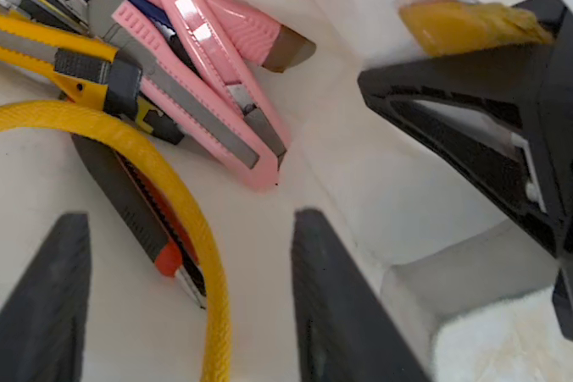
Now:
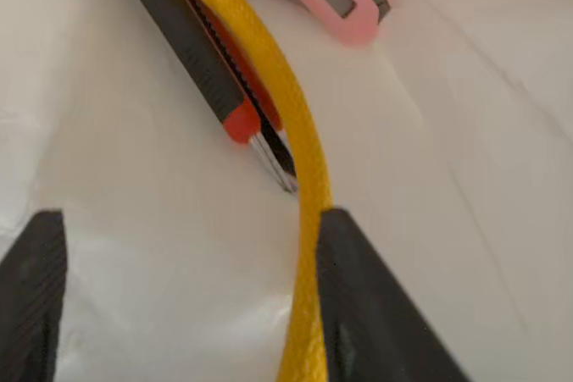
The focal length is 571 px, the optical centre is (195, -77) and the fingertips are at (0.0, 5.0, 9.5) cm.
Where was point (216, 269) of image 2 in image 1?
[149, 374]
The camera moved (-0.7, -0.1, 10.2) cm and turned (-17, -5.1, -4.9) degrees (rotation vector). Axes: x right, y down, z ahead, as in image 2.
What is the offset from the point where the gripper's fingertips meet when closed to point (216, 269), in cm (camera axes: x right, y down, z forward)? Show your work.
Same point in image 1: (149, 374)
Lens distortion: small, but non-square pixels can throw off triangulation
Depth ≈ 18.2 cm
Right of the camera ≈ 0.7 cm
Down from the camera ≈ 10.4 cm
Offset = (right, down, depth) - fingertips = (0.7, 10.4, 18.2) - (0.0, 5.0, 9.5) = (0.7, 5.4, 8.7) cm
Between the fingers? no
